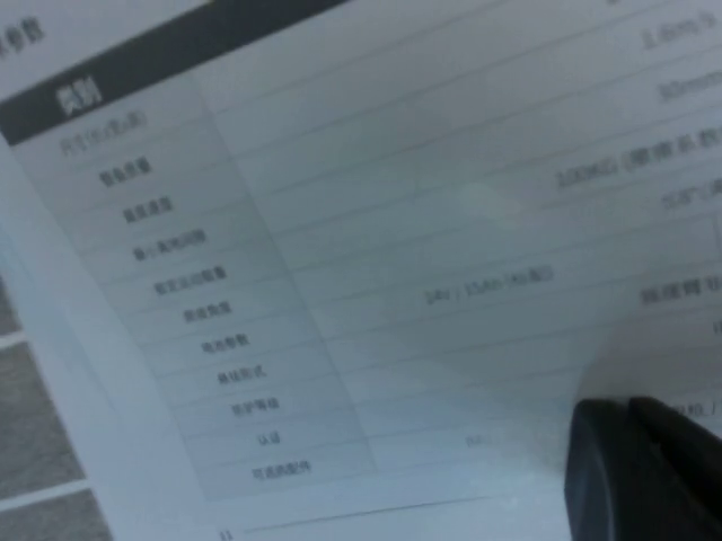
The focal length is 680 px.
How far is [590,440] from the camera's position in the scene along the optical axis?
0.331ft

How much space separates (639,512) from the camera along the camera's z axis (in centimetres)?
7.7

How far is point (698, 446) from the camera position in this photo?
9.2 centimetres

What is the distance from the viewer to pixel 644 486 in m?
0.08

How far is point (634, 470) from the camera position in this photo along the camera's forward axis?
8.6 centimetres

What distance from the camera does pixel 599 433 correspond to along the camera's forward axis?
0.10m
